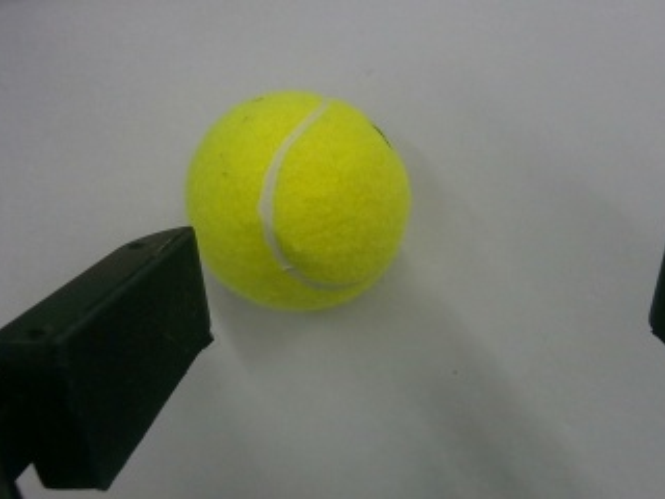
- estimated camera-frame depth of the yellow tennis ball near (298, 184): 4 inches
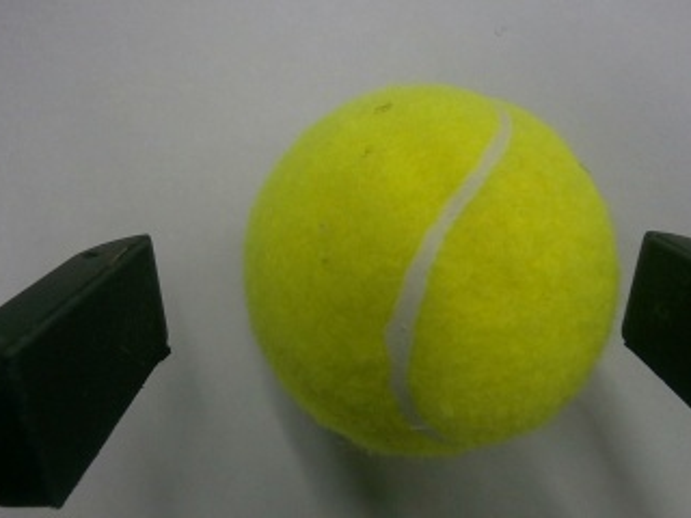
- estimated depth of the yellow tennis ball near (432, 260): 2 inches
